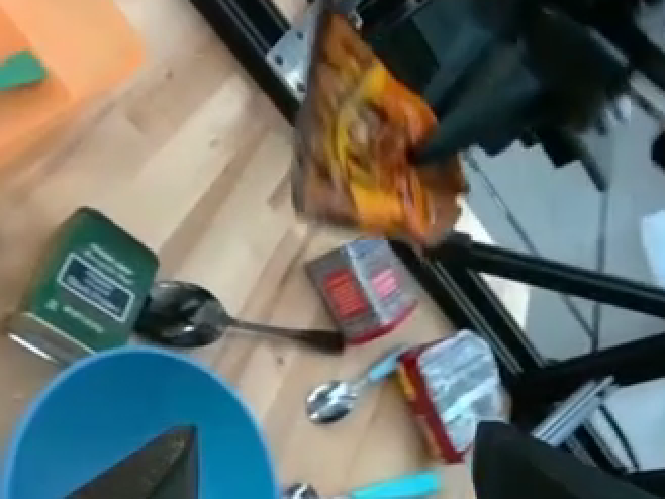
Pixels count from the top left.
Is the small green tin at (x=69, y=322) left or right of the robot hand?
Left
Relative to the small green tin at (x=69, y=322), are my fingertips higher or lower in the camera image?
Lower
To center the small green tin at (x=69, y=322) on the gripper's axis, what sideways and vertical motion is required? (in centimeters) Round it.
12 cm left, then 6 cm down
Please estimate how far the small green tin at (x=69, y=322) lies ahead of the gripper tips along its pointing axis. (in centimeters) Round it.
Roughly 23 cm
